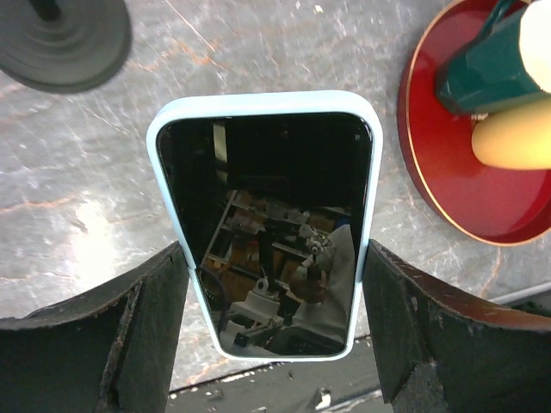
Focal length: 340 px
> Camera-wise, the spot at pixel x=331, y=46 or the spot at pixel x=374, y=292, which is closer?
the spot at pixel x=374, y=292
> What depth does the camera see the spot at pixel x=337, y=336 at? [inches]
6.6 inches
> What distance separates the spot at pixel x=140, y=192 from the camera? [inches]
11.6 inches
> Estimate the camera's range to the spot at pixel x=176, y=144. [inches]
4.3 inches
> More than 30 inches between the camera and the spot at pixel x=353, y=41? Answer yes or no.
no
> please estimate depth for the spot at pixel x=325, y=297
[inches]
6.0 inches
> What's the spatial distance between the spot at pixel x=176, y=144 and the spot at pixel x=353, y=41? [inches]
12.5 inches
